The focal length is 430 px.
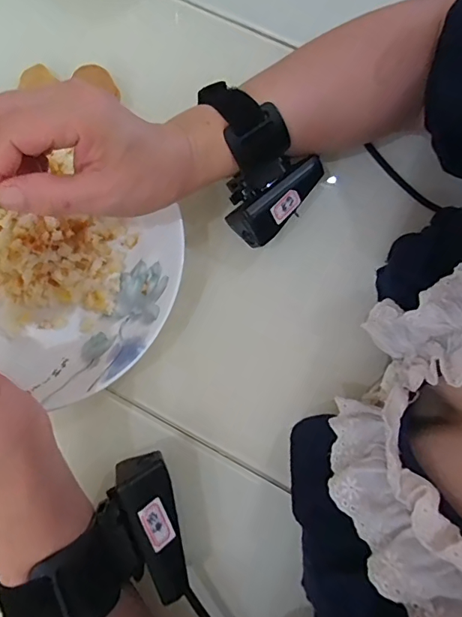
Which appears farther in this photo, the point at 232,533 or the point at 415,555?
the point at 232,533

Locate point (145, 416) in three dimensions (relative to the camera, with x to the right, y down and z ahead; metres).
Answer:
(-0.059, 0.071, 0.298)

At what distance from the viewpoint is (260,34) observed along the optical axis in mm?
334

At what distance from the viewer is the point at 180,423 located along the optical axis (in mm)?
301

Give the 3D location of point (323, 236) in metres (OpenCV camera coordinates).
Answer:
(0.065, -0.054, 0.317)

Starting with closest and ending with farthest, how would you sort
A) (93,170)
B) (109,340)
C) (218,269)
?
(93,170) → (109,340) → (218,269)

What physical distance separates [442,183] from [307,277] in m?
0.129

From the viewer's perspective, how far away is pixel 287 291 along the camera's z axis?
1.045ft

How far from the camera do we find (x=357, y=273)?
0.314 metres

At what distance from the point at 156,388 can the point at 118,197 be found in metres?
0.145

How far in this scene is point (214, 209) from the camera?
31.1 cm

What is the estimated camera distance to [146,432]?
29.5 centimetres

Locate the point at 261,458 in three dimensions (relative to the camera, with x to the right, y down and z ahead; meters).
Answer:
(0.018, 0.096, 0.306)

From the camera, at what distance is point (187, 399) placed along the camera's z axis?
30.7cm

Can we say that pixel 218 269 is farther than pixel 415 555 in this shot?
Yes

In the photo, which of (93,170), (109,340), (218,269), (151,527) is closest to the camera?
(93,170)

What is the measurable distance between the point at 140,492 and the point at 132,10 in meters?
0.386

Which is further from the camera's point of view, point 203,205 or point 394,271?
point 203,205

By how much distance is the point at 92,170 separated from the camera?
0.198 meters

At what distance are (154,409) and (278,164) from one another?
0.600ft

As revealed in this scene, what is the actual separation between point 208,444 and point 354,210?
0.632 ft

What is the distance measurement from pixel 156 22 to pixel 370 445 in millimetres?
373

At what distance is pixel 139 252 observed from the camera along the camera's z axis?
0.295 metres
